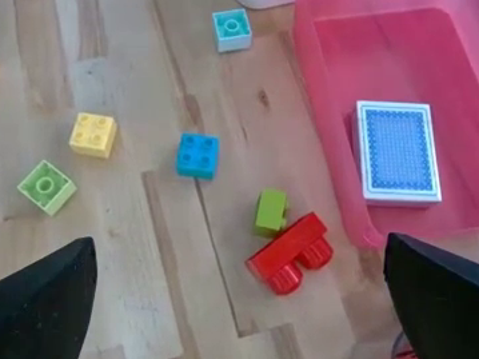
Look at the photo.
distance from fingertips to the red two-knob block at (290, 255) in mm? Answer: 226 mm
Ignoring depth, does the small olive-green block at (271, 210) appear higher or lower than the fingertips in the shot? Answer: higher
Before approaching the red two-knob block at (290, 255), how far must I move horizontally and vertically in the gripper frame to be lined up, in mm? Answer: 49 mm right, 109 mm down
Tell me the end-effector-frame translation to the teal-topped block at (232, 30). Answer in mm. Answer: 10 mm right, 49 mm up, 342 mm forward
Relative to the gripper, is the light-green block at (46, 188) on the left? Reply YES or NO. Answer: YES
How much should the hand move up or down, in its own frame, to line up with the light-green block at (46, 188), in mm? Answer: 73 mm down
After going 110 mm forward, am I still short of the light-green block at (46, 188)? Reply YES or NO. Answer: YES
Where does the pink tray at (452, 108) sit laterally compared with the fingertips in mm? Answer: 217 mm right
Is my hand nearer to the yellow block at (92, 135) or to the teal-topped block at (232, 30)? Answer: the yellow block
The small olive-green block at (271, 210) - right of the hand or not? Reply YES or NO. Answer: YES
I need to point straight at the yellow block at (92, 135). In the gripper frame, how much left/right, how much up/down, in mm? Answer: 111 mm left, 35 mm down
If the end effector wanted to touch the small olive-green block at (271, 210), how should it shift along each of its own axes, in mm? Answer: 37 mm right, 81 mm down, 215 mm forward
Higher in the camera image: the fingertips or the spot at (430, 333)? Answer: the fingertips
